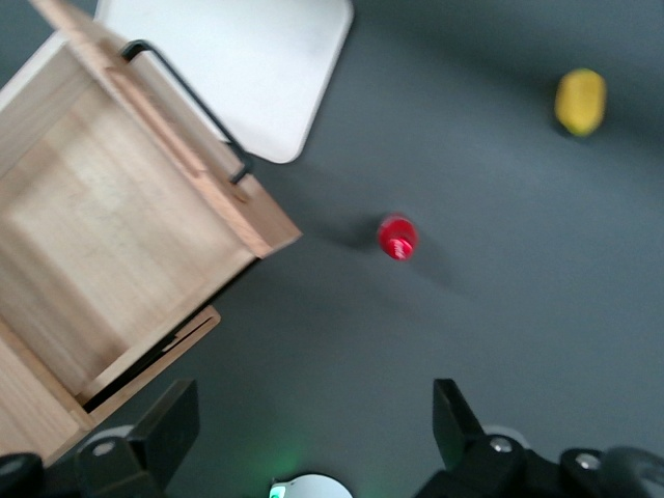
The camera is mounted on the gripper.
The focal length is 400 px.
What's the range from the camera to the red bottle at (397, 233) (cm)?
48.5 cm
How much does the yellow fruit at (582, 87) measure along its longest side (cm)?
8.7 cm
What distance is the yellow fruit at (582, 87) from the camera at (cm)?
54.1 cm
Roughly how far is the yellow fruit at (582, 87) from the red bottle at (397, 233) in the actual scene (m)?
0.336 m
